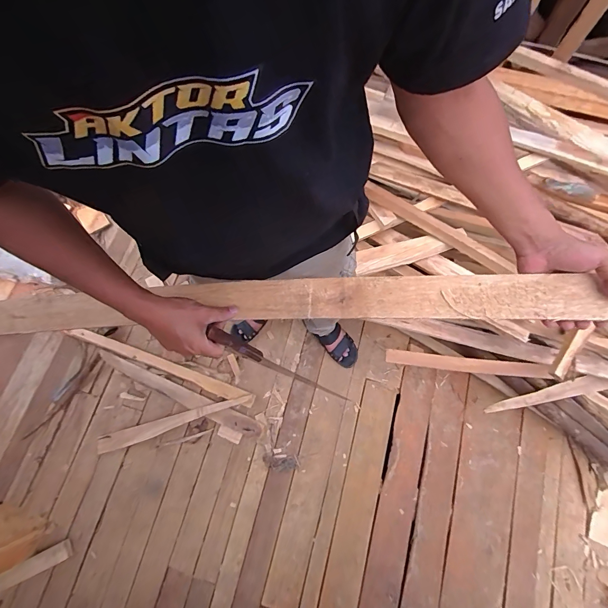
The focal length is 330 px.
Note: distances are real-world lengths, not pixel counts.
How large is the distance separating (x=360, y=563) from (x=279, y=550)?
10.46 inches

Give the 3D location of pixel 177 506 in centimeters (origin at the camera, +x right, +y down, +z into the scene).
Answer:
(-42.9, 68.9, 113.9)

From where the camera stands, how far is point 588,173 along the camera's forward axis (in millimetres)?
1125

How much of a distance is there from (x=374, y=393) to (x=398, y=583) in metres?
0.590

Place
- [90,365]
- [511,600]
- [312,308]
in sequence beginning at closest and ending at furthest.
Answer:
[312,308], [511,600], [90,365]

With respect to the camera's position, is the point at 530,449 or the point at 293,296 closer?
the point at 293,296

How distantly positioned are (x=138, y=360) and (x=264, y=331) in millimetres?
491

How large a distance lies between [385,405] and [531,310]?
35.06 inches

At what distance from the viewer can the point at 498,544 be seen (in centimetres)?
111.1

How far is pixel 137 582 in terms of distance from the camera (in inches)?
42.37

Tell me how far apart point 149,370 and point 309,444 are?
653 mm

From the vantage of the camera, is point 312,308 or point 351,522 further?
point 351,522

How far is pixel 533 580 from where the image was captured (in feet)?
3.529

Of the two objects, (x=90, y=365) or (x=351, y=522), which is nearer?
(x=351, y=522)

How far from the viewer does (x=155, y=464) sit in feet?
3.870

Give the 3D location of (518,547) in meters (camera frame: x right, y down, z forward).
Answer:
(0.709, 0.803, 1.104)

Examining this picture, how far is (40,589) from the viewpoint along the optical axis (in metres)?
1.084

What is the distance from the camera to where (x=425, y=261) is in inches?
45.48

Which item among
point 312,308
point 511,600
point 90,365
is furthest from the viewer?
point 90,365

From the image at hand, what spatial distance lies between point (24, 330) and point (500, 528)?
4.756 ft

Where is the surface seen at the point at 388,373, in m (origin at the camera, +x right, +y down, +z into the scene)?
(0.321, 0.263, 1.266)

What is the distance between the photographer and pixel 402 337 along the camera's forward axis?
1.296 metres

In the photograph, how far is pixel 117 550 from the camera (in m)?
1.108
